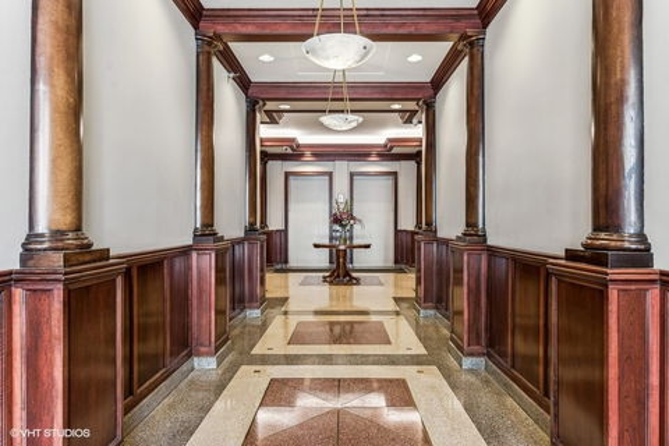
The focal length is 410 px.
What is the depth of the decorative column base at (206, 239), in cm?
352.0
